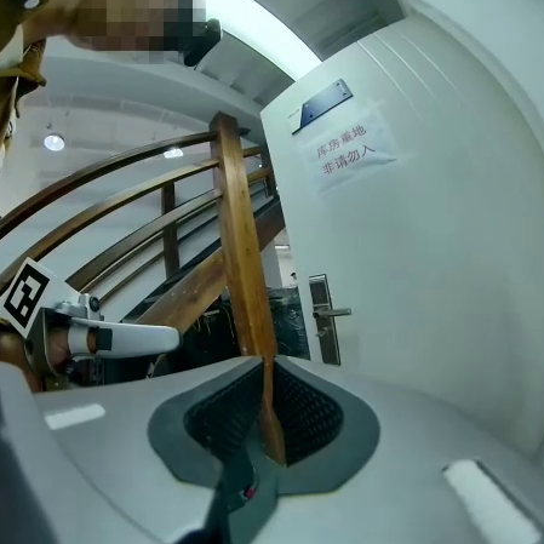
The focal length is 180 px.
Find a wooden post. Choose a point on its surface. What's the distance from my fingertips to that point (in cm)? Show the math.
Where the fingertips would meet: at (259, 357), depth ≈ 10.7 cm
Wooden post: at (244, 274), depth ≈ 93.2 cm
Forward = object depth - fingertip depth = 93.2 - 10.7 = 82.5 cm
Right of the fingertips ≈ -13.0 cm
Down from the fingertips ≈ -3.7 cm
Distance = sqrt(forward^2 + right^2 + down^2) = sqrt(82.5^2 + (-13.0)^2 + (-3.7)^2) = 83.6 cm
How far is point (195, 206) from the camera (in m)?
0.859
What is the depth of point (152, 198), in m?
1.992
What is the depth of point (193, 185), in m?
2.305
